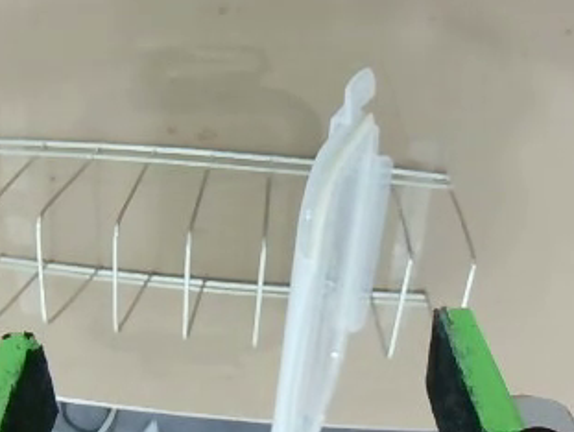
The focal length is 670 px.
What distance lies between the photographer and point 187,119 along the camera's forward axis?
410 mm

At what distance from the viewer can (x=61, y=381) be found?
49.0 centimetres

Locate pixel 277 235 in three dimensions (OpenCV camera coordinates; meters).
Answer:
(-0.006, 0.013, 0.434)

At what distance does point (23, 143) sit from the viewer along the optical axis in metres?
0.420

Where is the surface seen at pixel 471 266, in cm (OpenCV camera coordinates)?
(12.0, 3.3, 42.5)

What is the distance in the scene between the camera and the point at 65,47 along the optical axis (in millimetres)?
397

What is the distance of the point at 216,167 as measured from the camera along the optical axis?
1.363 feet

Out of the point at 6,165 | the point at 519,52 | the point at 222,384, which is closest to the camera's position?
the point at 519,52

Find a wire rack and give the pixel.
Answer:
[202, 252]

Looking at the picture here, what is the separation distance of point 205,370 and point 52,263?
134mm

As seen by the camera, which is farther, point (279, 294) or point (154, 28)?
point (279, 294)

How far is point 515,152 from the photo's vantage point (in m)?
0.399

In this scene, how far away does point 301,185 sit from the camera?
1.376 ft

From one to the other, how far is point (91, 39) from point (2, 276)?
18.8cm

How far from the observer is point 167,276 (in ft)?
1.471

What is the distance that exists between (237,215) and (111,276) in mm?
100

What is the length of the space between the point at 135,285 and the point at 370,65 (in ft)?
0.706

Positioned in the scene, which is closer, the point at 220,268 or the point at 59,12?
the point at 59,12

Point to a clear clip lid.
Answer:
(331, 270)
